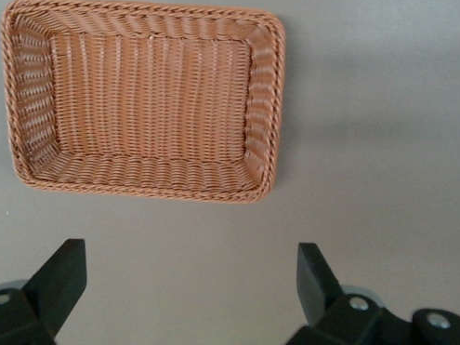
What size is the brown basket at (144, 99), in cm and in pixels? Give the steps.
Actual size ≈ 34.4 cm
Edges: (6, 91), (280, 107)
Apparent size = √((280 - 6)² + (107 - 91)²) = 274 px
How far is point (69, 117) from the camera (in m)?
0.516
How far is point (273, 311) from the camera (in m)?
0.585
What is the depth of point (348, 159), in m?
0.525
